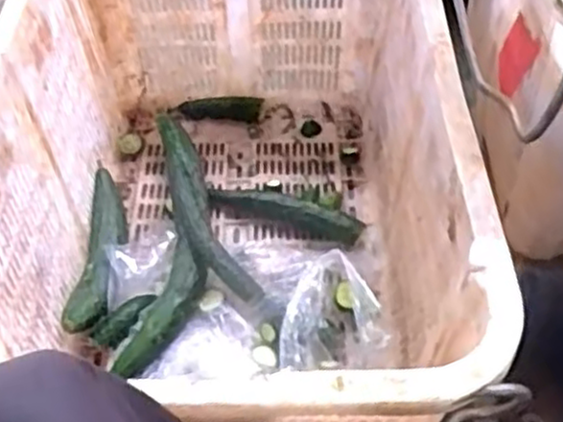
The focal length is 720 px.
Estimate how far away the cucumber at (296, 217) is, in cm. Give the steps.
Opposite edges: (208, 189), (361, 234)
Physical size ~ 21.6 cm
Apparent size = sqrt((361 - 208)**2 + (234 - 189)**2) = 159 px
Depth = focal length * physical size / apparent size = 720 * 21.6 / 159 = 97.8 cm
